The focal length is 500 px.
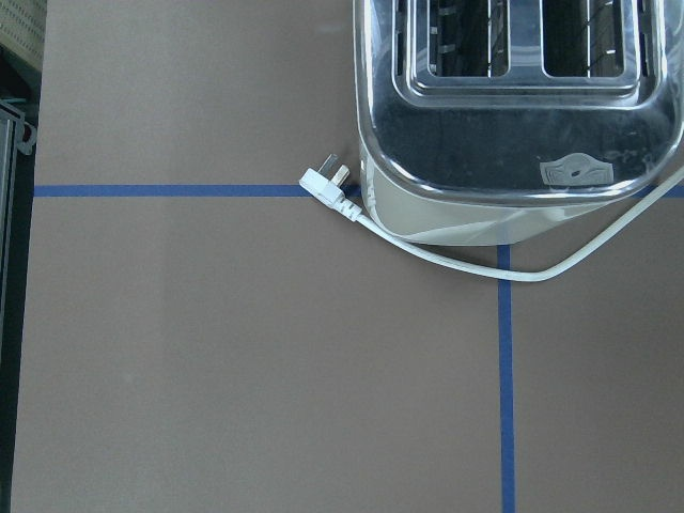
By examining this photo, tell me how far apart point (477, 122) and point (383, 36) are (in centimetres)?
5.9

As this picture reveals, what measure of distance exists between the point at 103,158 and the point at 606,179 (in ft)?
1.247

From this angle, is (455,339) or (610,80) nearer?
(610,80)

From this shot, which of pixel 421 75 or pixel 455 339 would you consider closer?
pixel 421 75

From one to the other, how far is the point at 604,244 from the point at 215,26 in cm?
37.0

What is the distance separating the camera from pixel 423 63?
22.6 centimetres

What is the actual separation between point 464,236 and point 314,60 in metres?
0.203

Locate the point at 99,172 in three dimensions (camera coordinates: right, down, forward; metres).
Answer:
(-0.204, -0.073, 0.418)

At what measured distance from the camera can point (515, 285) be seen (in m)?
0.393

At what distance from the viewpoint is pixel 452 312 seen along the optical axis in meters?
0.393

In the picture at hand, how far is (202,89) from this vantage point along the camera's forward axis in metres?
0.421

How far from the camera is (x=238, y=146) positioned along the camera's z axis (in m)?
0.415

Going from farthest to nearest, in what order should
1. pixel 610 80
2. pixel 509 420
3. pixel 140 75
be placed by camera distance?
pixel 140 75 > pixel 509 420 > pixel 610 80

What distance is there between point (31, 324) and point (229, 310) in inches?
6.52

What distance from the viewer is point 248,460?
38.9 cm

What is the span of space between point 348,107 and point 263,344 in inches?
8.17

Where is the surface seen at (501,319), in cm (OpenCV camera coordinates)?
(12.6, 4.8, 39.1)

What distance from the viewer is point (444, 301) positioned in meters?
0.394

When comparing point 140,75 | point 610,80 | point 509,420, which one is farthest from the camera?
point 140,75

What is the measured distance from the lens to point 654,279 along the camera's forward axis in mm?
388

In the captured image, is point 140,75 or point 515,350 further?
point 140,75

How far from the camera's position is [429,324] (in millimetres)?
393

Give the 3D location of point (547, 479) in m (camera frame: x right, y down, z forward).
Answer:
(0.157, 0.168, 0.377)
